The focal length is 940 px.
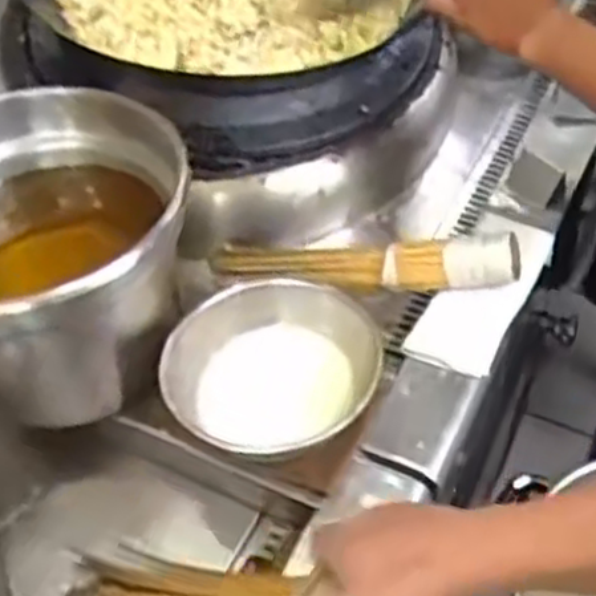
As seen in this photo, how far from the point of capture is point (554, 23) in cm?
77.1

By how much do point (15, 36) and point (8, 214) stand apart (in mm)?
288

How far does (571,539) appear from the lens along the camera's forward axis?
1.609ft

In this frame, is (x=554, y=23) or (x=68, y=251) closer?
(x=554, y=23)

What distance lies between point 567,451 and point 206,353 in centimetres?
100.0

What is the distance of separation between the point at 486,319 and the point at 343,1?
1.242 feet

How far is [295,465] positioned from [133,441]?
155 mm

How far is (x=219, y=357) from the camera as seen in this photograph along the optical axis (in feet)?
2.59

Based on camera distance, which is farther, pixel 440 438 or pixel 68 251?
pixel 68 251

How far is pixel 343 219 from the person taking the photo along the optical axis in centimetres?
100.0

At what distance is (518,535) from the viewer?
19.76 inches

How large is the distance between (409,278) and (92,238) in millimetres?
286

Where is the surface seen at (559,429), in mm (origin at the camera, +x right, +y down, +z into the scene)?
(450, 226, 1608)

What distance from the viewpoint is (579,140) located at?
980mm

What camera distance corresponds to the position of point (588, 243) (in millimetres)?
1556

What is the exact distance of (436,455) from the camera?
79.1cm

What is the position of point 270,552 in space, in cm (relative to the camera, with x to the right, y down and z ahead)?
(-1.8, 20.4, 81.3)

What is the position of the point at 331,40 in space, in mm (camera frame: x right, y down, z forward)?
(34, -267, 961)

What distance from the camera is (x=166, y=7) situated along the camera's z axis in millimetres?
1033

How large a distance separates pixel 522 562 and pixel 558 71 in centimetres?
43.8
